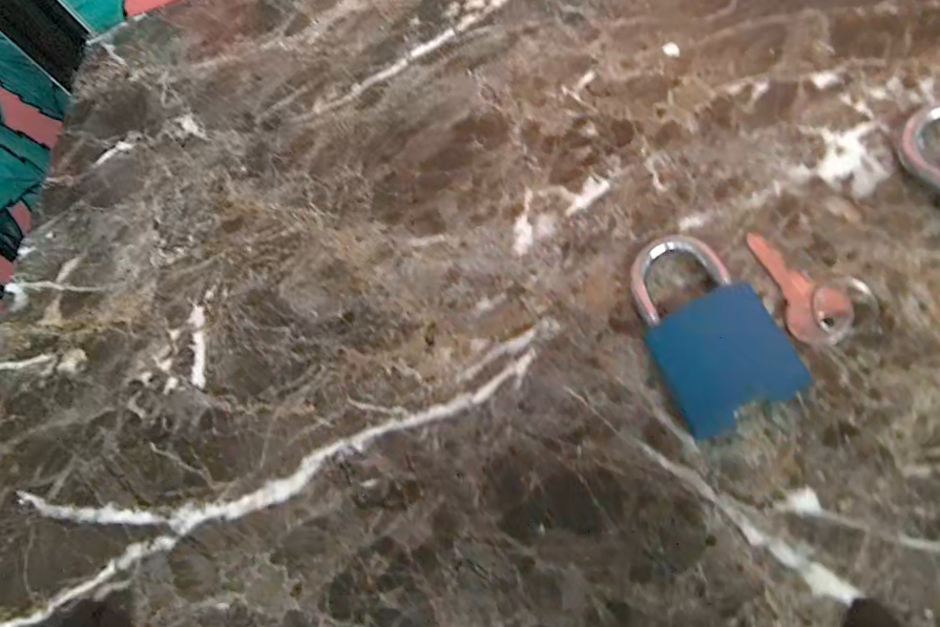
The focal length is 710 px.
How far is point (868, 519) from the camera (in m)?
0.191
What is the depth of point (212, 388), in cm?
29.1
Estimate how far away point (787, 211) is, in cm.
24.3
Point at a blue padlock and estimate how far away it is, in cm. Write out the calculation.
Pixel: (722, 351)
Edge pixels: (652, 243), (750, 402)
Apparent size = sqrt((750 - 652)^2 + (402 - 243)^2) = 187 px
True size ≈ 6.0 cm
Depth = focal length * true size / apparent size = 710 * 6.0 / 187 = 22.8 cm
